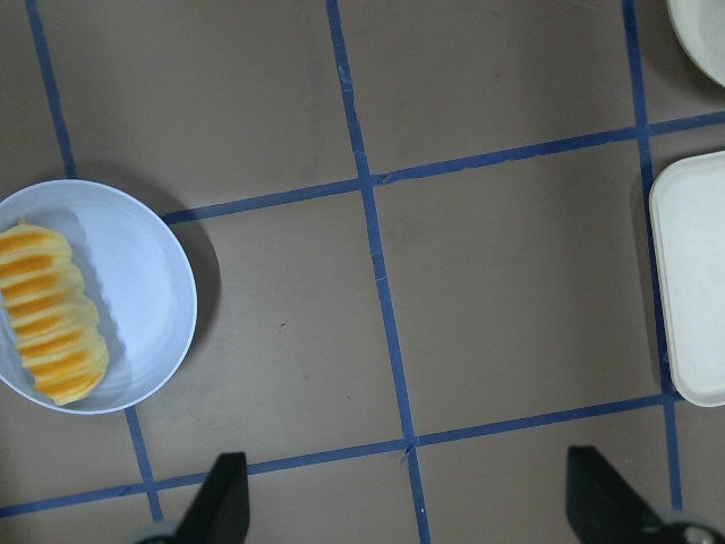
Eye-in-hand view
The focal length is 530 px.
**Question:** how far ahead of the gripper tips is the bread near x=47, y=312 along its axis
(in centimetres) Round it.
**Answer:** 26

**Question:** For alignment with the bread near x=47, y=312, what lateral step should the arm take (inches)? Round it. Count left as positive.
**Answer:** 11

